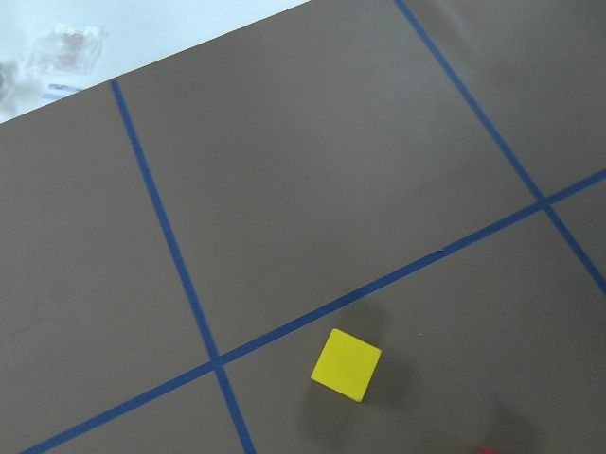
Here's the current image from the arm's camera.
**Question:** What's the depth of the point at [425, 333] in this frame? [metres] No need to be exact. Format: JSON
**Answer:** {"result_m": 0.44}

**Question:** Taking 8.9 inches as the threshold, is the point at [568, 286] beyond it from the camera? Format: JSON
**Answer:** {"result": true}

